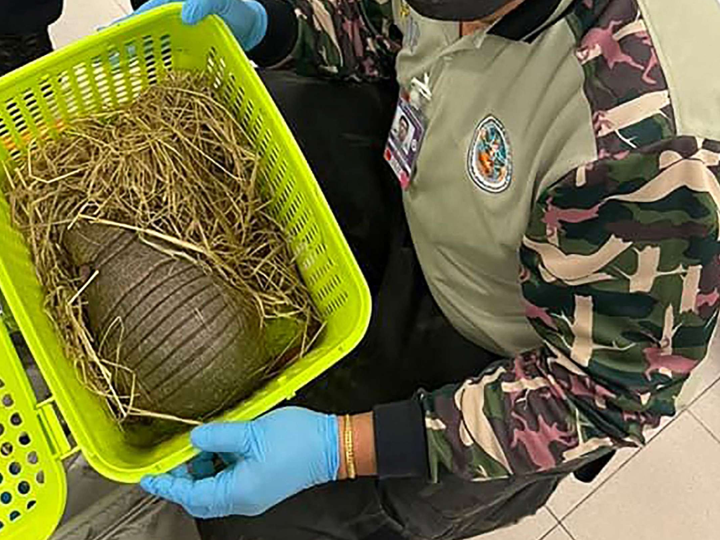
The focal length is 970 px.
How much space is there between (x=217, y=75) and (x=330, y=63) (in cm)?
17

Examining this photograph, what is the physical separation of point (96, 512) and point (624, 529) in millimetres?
744

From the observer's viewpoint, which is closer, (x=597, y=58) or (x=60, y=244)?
(x=597, y=58)

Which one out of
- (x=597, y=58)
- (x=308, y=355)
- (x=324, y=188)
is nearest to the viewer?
(x=597, y=58)

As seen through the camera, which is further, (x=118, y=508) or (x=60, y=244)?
(x=118, y=508)

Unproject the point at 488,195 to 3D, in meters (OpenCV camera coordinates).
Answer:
(0.11, -0.07, 0.86)

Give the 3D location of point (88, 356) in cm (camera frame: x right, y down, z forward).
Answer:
(-25, 8, 89)

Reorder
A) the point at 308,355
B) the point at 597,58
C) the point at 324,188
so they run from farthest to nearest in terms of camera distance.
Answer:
1. the point at 324,188
2. the point at 308,355
3. the point at 597,58

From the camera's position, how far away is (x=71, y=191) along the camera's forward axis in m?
0.96

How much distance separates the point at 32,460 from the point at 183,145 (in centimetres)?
34

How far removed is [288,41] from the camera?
110 cm

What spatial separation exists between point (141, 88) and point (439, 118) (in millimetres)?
327

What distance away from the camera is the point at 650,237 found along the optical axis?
0.73 m

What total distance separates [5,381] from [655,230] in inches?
23.6

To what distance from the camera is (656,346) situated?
0.79m

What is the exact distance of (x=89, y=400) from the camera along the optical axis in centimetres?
87

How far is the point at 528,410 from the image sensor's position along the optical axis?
2.81ft

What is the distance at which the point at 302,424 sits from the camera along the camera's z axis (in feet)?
2.94

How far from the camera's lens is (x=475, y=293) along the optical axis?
95 centimetres

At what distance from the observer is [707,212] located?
0.71 m

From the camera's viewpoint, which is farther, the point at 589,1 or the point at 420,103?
the point at 420,103

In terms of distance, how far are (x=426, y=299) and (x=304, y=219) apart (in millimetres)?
191

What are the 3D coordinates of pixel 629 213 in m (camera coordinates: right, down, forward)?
(0.20, -0.04, 0.73)
